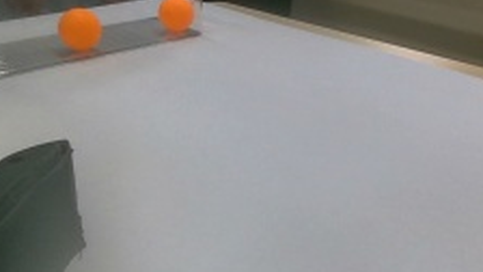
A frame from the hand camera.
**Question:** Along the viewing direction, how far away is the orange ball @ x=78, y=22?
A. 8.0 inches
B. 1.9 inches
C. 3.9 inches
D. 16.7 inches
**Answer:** D

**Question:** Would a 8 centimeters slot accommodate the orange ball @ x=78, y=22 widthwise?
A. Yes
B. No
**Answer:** A

